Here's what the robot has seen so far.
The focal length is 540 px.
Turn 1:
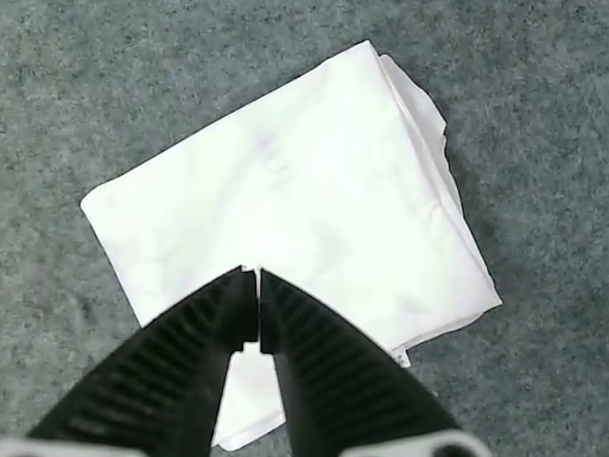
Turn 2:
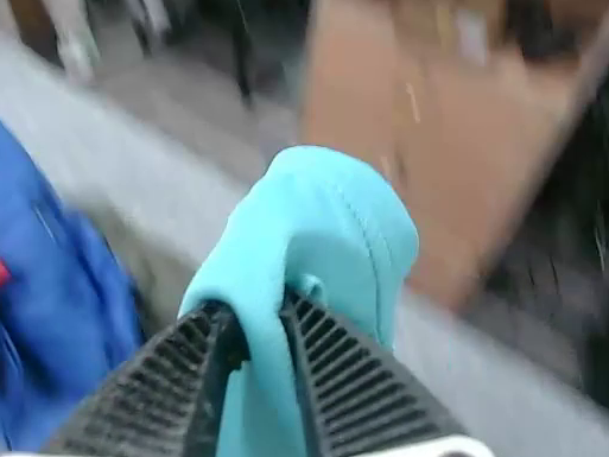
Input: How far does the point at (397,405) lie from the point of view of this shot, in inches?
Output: 3.6 inches
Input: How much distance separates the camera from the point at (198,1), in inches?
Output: 78.0 inches
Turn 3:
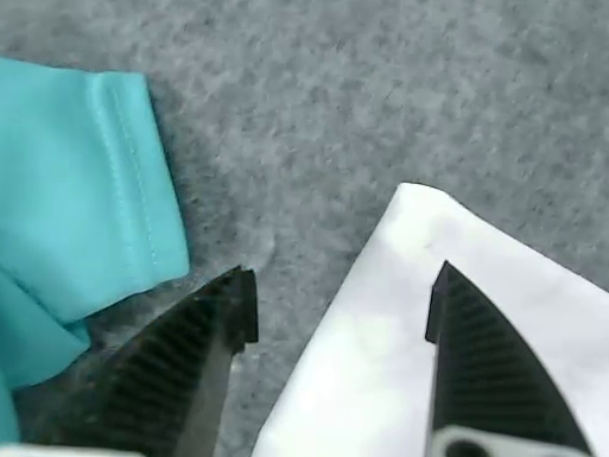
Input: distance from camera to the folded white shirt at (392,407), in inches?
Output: 7.6 inches
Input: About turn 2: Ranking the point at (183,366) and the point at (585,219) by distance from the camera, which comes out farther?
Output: the point at (585,219)
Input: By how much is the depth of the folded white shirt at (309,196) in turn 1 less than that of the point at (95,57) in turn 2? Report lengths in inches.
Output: 62.7 inches
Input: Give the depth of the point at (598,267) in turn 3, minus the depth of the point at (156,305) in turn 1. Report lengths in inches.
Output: -1.8 inches
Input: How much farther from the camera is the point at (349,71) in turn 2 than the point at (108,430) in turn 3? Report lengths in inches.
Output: 34.8 inches
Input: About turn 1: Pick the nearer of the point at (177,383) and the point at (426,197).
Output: the point at (177,383)
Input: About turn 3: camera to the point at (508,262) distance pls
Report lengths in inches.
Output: 7.4 inches
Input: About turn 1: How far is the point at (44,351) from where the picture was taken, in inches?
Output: 11.1 inches
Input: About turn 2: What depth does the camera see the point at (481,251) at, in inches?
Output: 40.7 inches
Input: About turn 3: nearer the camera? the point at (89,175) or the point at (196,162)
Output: the point at (89,175)
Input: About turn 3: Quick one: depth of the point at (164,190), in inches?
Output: 6.2 inches
